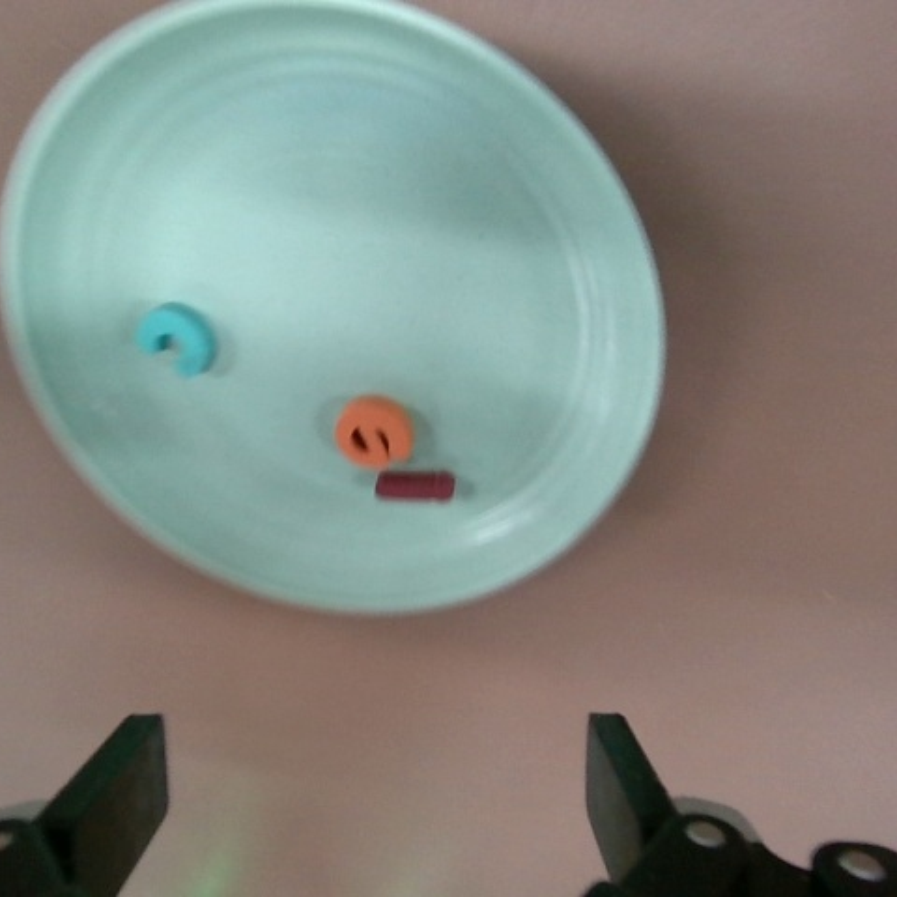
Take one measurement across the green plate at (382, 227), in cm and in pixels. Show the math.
Physical size ≈ 19.1 cm
Edges: (0, 306), (662, 306)
Size in the image = 662 − 0 = 662 px
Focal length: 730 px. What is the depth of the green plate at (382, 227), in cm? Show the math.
Distance from the camera = focal length × physical size ÷ size in the image = 730 × 19.1 ÷ 662 = 21.1 cm
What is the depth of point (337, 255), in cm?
21.8
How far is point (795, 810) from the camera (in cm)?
34.1
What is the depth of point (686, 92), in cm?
18.8
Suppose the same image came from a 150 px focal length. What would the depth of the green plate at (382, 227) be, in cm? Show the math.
Distance from the camera = focal length × physical size ÷ size in the image = 150 × 19.1 ÷ 662 = 4.3 cm
